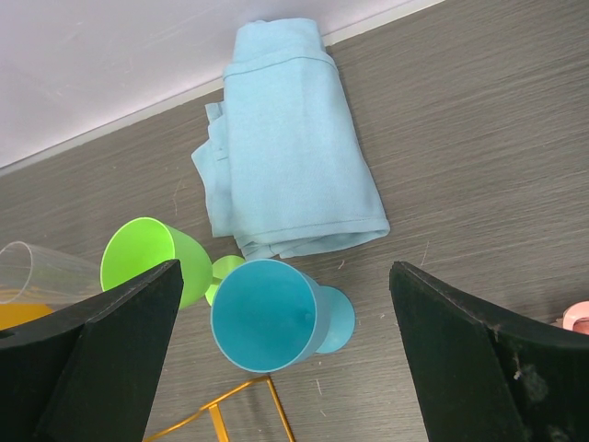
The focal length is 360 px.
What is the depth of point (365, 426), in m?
0.369
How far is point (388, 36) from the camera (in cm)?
47.6
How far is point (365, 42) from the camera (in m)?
0.485
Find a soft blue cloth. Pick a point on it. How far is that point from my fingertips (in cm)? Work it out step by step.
Where the fingertips would meet: pixel (284, 268), depth ≈ 14.9 cm
Soft blue cloth: pixel (291, 189), depth ≈ 41.1 cm
Forward = object depth − fingertip depth = 41.1 − 14.9 = 26.2 cm
Right of the fingertips ≈ 0.4 cm
Down from the fingertips ≈ -5.8 cm
Total distance = √(forward² + right² + down²) = √(26.2² + 0.4² + (-5.8)²) = 26.8 cm
